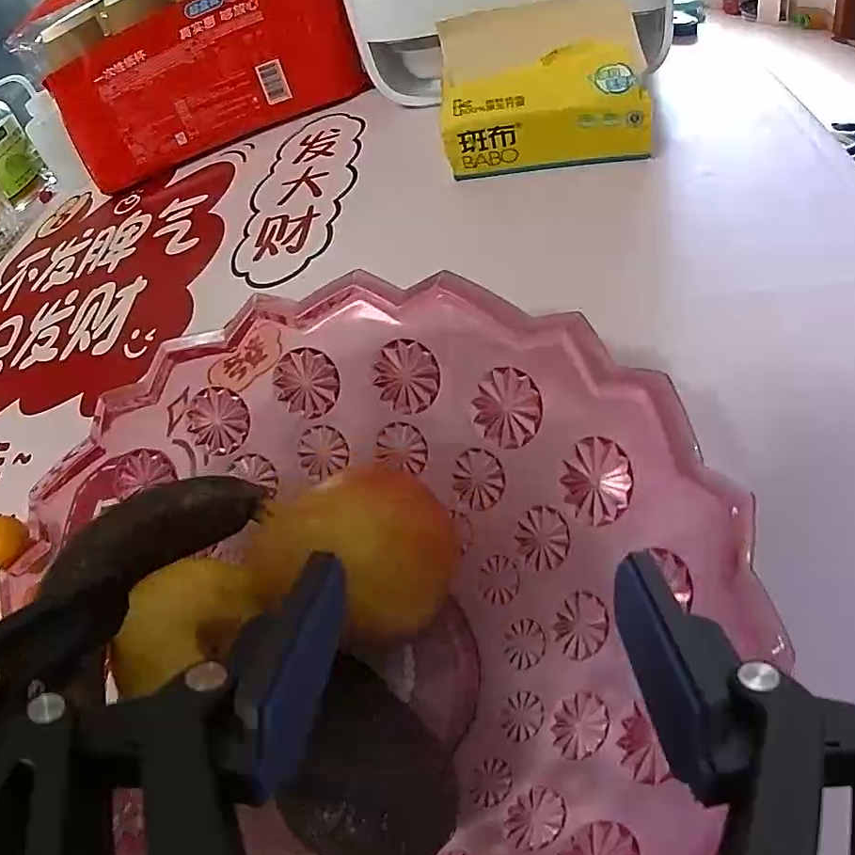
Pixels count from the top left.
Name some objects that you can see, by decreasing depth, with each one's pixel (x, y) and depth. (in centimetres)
- red yellow apple: [397, 547], 16.2 cm
- yellow pear: [185, 612], 15.7 cm

